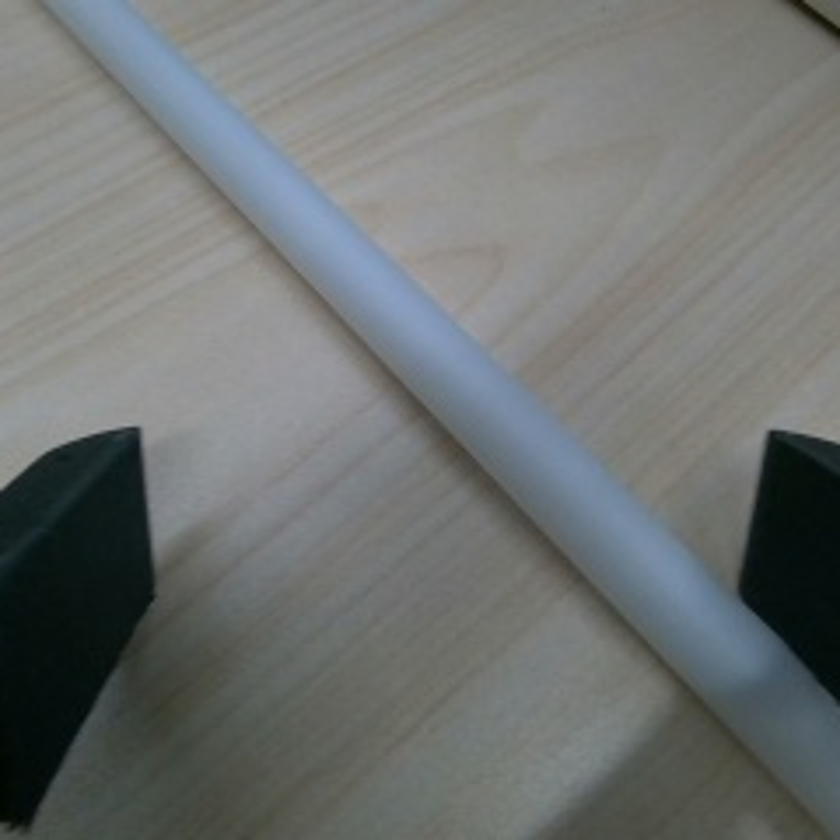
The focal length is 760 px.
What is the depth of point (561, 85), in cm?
15.0
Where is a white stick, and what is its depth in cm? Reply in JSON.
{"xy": [719, 645], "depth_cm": 9.0}
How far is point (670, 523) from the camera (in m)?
0.11
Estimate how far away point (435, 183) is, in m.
0.14
